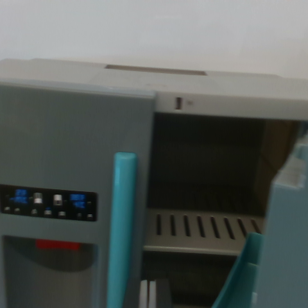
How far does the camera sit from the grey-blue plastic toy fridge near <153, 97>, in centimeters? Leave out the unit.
31.6

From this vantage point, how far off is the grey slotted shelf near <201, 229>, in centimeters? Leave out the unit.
47.1

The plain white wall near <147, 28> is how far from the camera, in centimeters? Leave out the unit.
51.4

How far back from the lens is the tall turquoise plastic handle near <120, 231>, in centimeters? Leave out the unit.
33.0

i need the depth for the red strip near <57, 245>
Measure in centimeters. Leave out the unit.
38.1

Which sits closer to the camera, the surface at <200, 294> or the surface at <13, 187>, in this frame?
surface at <13, 187>

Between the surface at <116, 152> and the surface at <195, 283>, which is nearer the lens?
surface at <116, 152>

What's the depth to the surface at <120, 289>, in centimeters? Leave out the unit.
34.9

